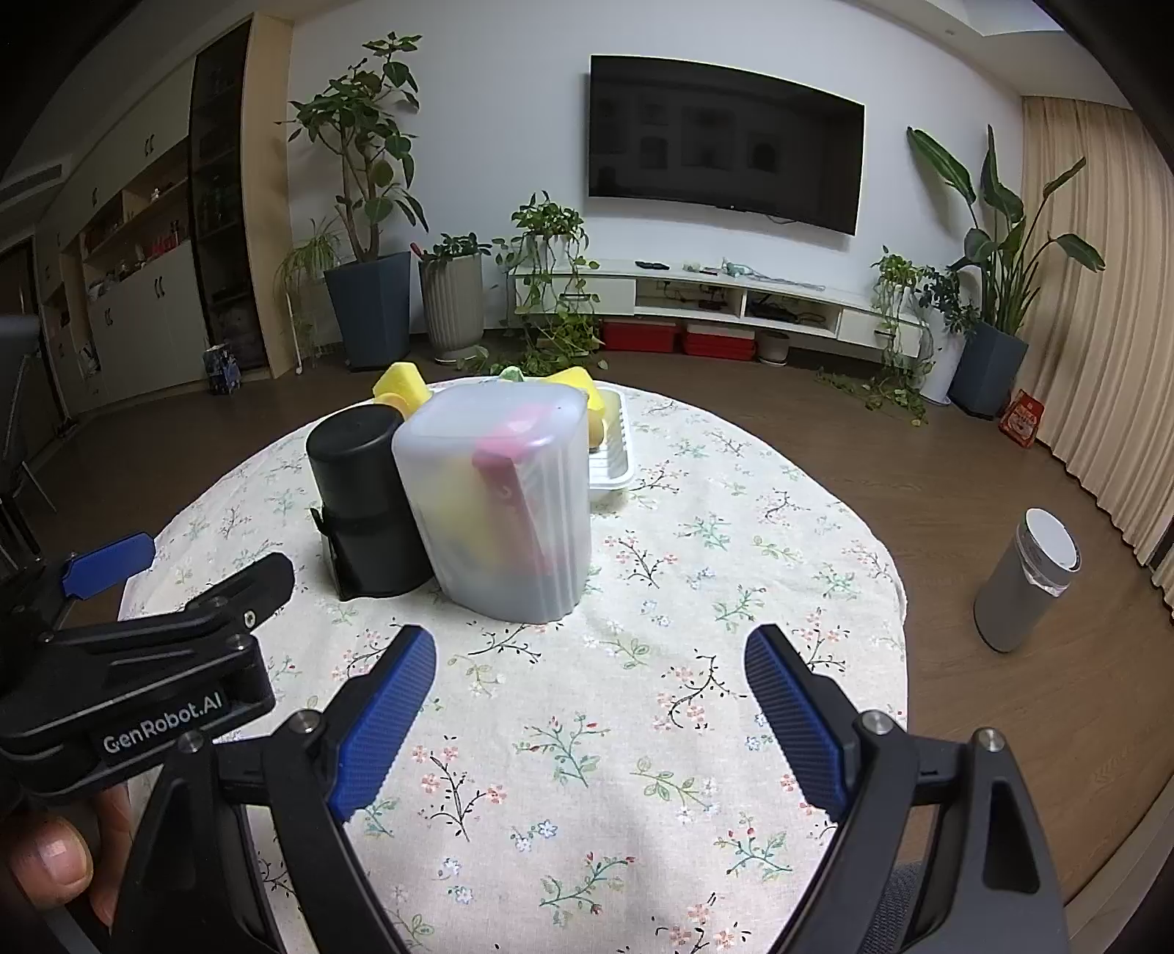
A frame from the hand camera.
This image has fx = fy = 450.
1. Whats the length of the frosted container
153 mm.
2. the frosted container how wide
105 mm.
